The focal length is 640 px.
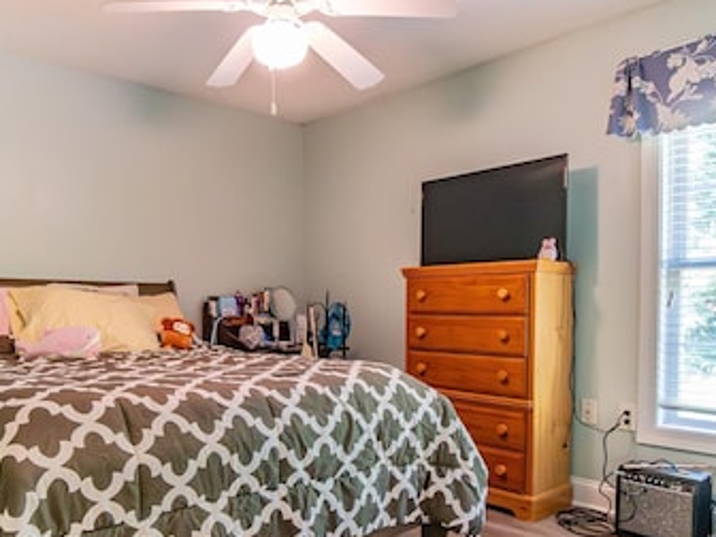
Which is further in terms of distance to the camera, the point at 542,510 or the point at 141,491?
the point at 542,510

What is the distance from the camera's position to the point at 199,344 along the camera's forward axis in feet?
12.2

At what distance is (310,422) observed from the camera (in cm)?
199

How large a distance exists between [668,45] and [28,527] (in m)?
3.28

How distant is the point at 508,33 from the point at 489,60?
37 cm

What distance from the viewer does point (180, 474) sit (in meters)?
1.64

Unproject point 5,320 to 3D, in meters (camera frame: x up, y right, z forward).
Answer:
(-0.26, -1.79, 3.07)

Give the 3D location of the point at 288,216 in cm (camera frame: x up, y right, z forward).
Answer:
(39, -55, 498)

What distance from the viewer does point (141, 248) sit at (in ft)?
13.4

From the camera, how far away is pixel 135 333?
3234mm

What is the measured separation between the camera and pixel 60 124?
12.3 feet

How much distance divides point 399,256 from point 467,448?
2098 mm

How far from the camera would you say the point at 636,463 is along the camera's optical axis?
3.05m

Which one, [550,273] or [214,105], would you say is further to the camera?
[214,105]

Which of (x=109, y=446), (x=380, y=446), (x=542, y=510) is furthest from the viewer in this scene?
(x=542, y=510)

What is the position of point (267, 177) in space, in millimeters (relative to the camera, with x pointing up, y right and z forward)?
(666, -696, 4854)

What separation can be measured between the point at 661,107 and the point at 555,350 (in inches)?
47.3

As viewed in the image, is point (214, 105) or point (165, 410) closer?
point (165, 410)

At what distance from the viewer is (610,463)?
3256mm

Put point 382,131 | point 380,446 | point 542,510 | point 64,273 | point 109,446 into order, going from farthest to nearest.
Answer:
point 382,131 → point 64,273 → point 542,510 → point 380,446 → point 109,446

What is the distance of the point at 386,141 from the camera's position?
4481 millimetres

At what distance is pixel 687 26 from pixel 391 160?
184cm

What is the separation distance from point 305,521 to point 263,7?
1845mm
